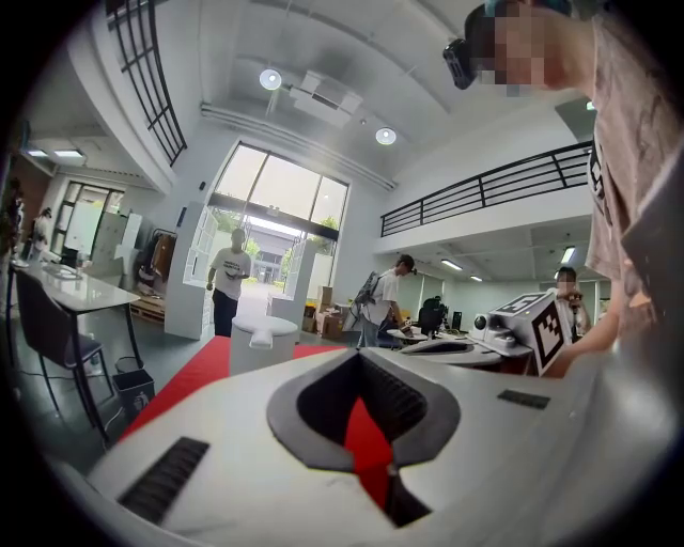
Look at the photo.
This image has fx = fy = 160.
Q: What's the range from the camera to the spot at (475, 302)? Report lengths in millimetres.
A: 5127 mm
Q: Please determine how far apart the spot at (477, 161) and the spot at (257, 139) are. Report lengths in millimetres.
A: 4870 mm
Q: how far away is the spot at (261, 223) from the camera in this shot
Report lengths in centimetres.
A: 347.5 cm
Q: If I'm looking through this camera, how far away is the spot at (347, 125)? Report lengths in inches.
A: 130.7 in
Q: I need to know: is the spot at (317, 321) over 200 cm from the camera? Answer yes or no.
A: yes
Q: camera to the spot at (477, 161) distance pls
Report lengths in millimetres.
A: 2360 mm
